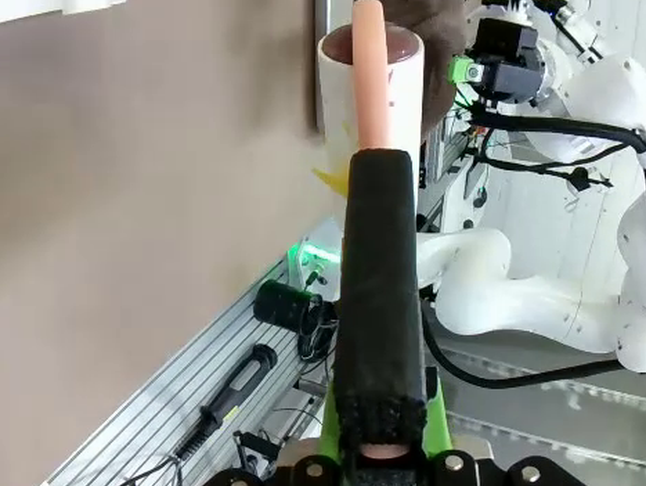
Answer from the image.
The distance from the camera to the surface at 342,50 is 7.0 inches.
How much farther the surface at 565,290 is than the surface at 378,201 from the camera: 27.3 inches.
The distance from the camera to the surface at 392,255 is 4.7 inches.
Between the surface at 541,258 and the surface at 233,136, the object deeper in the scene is the surface at 541,258.
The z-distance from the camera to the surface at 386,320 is 4.2 inches.
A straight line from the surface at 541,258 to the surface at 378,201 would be 152.5 inches long.
